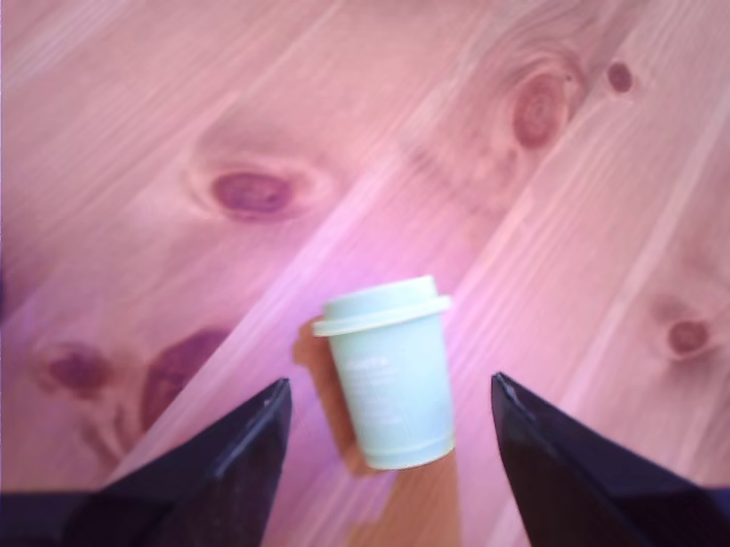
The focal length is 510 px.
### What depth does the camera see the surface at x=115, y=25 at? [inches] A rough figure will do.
6 inches

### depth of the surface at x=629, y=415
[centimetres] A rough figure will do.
16 centimetres

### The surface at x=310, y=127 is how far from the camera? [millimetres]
167 millimetres

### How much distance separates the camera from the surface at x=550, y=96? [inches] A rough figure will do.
8 inches

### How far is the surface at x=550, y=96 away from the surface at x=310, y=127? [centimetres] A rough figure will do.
9 centimetres

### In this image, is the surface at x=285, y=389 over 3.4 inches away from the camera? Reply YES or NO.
YES

